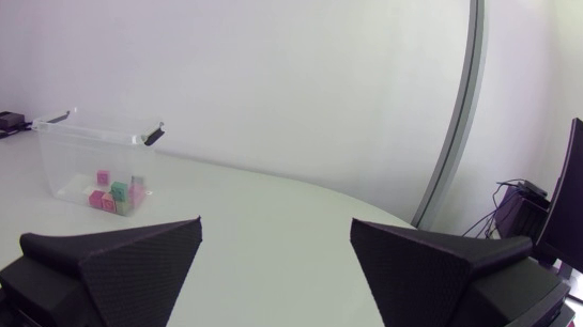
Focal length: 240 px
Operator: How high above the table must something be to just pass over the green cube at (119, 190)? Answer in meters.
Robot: ~0.068 meters
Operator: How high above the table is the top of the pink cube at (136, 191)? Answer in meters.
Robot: ~0.062 meters
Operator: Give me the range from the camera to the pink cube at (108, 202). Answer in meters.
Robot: ~0.398 meters
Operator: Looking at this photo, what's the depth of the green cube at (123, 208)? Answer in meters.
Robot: ~0.407 meters
